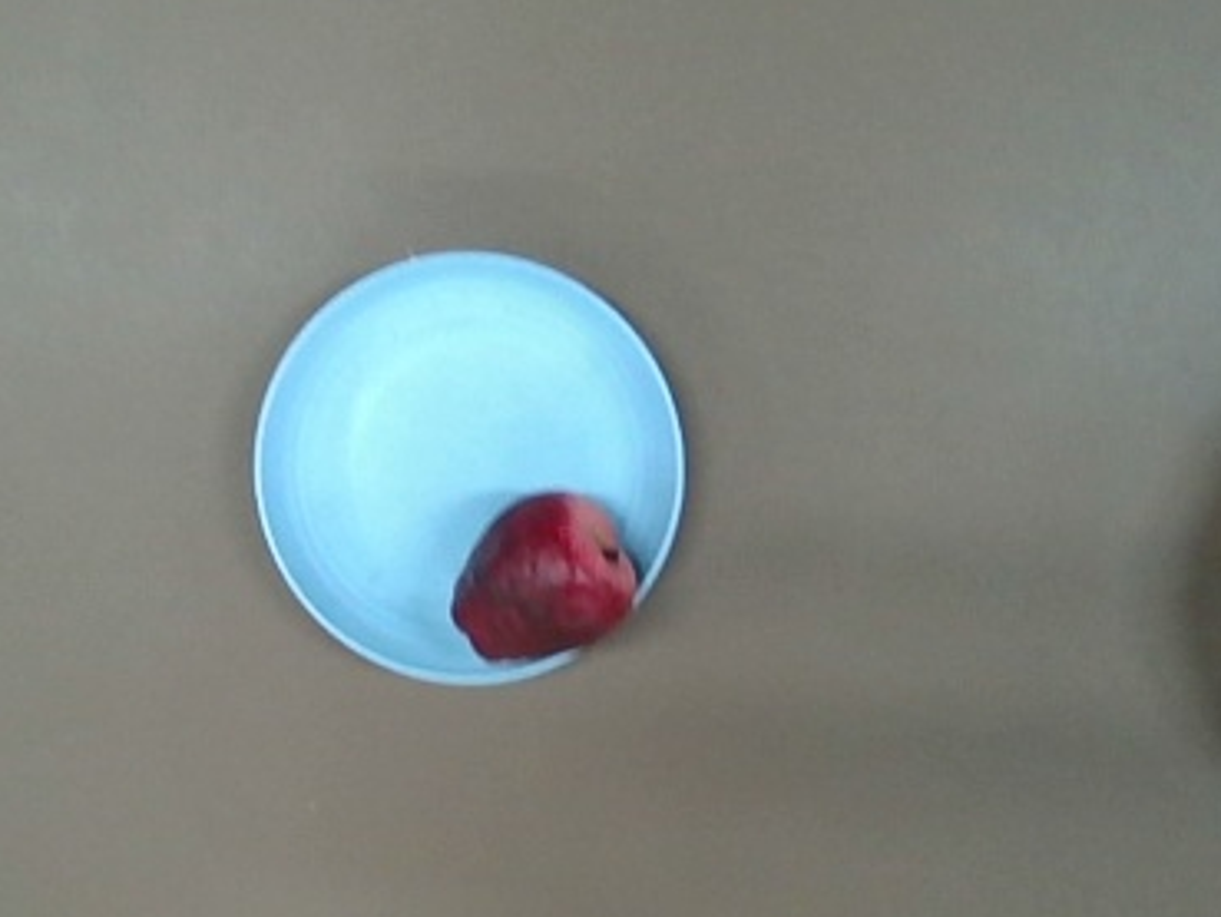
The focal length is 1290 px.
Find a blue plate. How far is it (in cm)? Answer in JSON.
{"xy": [415, 432], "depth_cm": 61.6}
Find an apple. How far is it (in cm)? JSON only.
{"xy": [547, 574], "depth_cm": 55.6}
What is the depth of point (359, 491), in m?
0.622
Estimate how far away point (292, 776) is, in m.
0.654
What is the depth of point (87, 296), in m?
0.619
